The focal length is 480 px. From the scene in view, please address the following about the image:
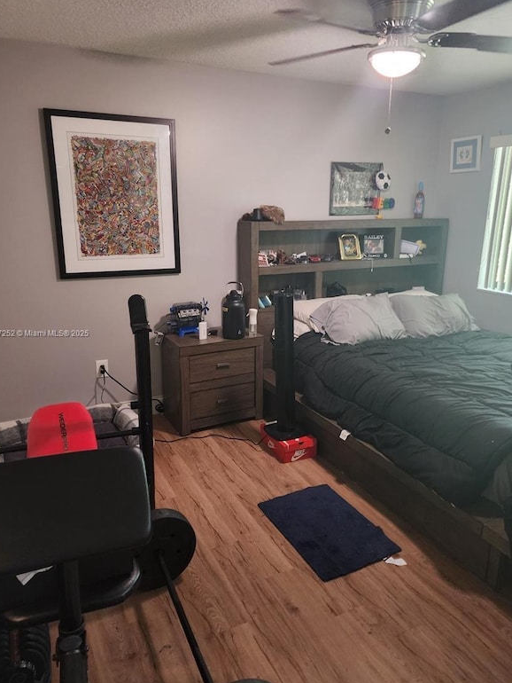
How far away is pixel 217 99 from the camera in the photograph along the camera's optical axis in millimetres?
3312

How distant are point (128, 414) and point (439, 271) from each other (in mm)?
3015

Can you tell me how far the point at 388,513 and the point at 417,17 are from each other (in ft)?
7.75

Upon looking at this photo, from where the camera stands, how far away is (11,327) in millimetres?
3043

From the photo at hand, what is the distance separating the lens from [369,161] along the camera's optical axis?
3967mm

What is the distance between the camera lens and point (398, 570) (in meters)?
2.10

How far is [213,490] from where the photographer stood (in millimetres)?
2678

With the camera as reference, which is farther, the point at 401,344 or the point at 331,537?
the point at 401,344

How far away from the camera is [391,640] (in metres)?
1.76

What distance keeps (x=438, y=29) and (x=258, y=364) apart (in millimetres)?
2172

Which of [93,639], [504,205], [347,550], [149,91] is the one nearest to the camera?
[93,639]

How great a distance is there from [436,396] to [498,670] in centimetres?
113

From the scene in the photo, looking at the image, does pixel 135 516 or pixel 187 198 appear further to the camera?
pixel 187 198

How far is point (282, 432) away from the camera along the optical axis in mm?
3074

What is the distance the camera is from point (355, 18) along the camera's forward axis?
2.34 metres

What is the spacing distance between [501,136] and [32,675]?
4.29 meters

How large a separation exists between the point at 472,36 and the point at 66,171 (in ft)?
7.56

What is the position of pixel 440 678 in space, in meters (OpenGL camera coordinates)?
(0.62, -1.12, -1.62)

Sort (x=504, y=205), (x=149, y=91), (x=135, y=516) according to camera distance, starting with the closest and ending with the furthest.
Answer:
1. (x=135, y=516)
2. (x=149, y=91)
3. (x=504, y=205)

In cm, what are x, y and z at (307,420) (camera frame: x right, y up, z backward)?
(34, -51, -315)

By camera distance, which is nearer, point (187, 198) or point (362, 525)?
point (362, 525)

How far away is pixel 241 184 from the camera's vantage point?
11.6 ft

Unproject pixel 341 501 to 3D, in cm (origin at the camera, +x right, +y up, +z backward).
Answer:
(46, -86, -258)
